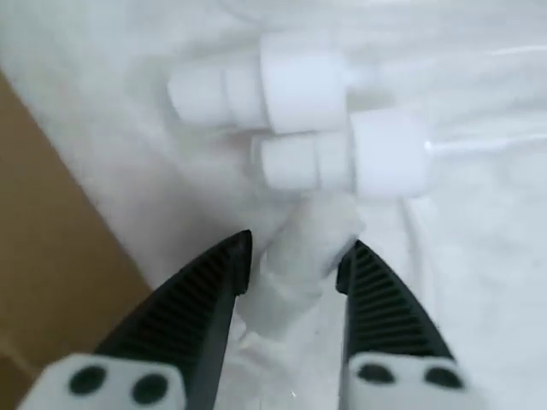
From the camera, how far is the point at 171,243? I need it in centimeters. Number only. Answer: 13.2
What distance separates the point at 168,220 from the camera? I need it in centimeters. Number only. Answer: 12.8
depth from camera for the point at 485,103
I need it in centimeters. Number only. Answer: 10.6
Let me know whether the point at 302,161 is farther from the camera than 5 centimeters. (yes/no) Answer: Yes
